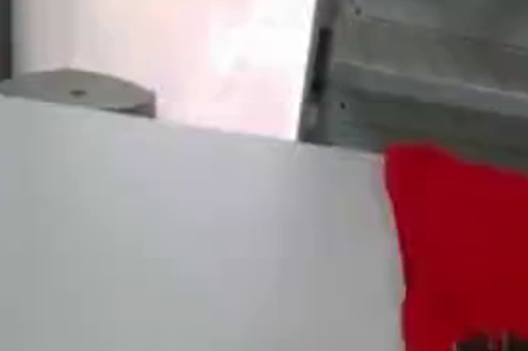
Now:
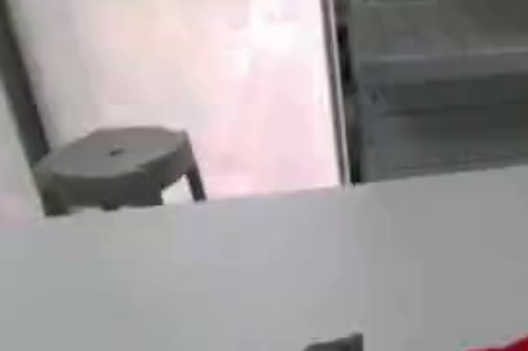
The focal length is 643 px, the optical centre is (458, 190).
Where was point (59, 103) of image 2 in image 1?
[34, 35]
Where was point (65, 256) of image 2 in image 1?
[11, 129]
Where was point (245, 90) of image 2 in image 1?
[222, 70]
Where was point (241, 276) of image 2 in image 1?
[170, 181]
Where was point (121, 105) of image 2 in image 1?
[96, 54]
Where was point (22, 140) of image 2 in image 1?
out of view
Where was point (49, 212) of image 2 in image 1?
out of view
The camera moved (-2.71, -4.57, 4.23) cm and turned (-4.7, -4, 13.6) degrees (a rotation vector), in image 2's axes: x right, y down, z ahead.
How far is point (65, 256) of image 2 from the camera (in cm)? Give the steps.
Same point in image 1: (11, 129)
Lens distortion: too large to triangulate
Depth by eye ≈ 36.7 cm
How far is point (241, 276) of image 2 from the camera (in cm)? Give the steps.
Same point in image 1: (170, 181)
Lens distortion: small
With the camera's turn undone = (170, 181) rotated by (4.7, 4, -13.6) degrees = (222, 191)
Disparity in y = 191 - 276 = -85 px
Pixels from centre = 191 - 190 = 1 px
Depth = (focal length · move down - pixels from centre · move ahead) / disparity = (643 · (-4.57) - 1 · 4.23) / (-85) = (-2938.51 - 4.23) / (-85) = -2942.74 / (-85) = 34.6 cm
